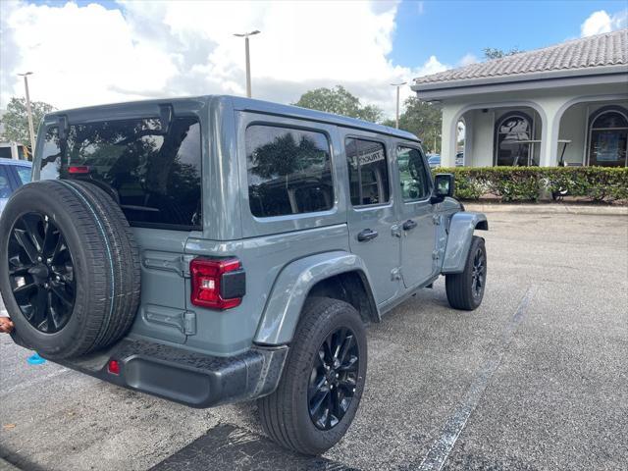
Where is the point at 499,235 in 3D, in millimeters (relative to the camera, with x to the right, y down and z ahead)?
(3752, 10, 9844)

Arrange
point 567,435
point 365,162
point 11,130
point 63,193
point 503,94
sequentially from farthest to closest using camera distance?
point 11,130 → point 503,94 → point 365,162 → point 567,435 → point 63,193

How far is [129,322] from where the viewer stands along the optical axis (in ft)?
7.83

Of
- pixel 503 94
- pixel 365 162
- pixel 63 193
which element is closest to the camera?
pixel 63 193

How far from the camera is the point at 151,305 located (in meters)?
2.41

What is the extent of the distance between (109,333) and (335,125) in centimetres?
176

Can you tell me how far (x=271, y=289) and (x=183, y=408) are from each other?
52.9 inches

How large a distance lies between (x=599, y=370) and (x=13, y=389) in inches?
170

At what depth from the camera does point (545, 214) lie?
1266cm

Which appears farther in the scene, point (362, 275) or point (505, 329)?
point (505, 329)

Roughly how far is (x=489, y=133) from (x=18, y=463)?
55.7 ft

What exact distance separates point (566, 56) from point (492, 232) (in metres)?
8.20

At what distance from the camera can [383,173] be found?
3.62 metres

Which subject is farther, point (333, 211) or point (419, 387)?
point (419, 387)

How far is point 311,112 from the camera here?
2869 millimetres

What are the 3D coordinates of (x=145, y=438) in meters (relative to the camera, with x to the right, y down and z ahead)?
(-0.99, 1.19, 2.86)

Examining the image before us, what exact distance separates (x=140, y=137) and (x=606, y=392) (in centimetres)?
342

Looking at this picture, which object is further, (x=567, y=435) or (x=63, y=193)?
(x=567, y=435)

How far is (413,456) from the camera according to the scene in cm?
267

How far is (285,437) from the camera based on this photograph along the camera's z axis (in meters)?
2.51

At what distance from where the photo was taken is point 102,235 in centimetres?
221

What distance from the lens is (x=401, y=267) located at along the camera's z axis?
12.5 feet

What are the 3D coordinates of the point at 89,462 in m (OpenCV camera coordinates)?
(-1.20, 1.22, 2.62)
